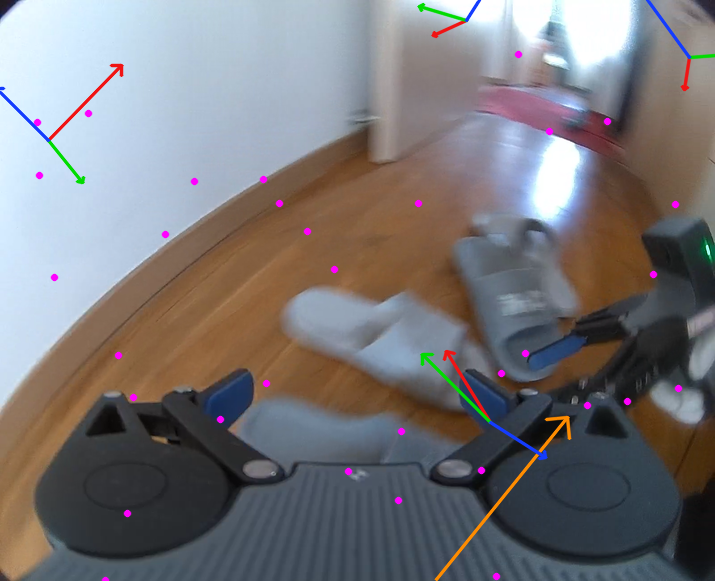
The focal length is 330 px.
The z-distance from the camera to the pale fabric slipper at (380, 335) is 452 mm.
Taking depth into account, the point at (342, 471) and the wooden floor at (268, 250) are 571 mm apart.
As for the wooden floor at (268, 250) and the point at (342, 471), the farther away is the wooden floor at (268, 250).
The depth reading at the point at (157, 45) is 314 mm.
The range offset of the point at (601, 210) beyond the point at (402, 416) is 369 mm.
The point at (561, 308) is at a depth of 467 mm.
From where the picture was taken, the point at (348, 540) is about 44 mm away.
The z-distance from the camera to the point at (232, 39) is 426 mm.
